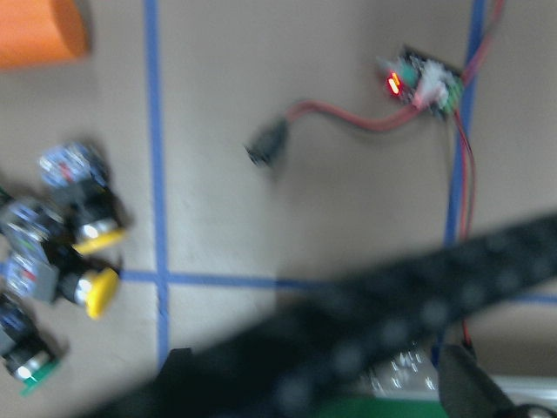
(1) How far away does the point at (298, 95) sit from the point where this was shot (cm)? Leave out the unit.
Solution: 31.2
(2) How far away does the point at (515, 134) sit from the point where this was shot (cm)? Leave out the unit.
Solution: 31.9
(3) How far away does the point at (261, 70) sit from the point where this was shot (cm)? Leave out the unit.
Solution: 30.9
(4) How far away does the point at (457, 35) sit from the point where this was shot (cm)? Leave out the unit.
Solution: 30.3
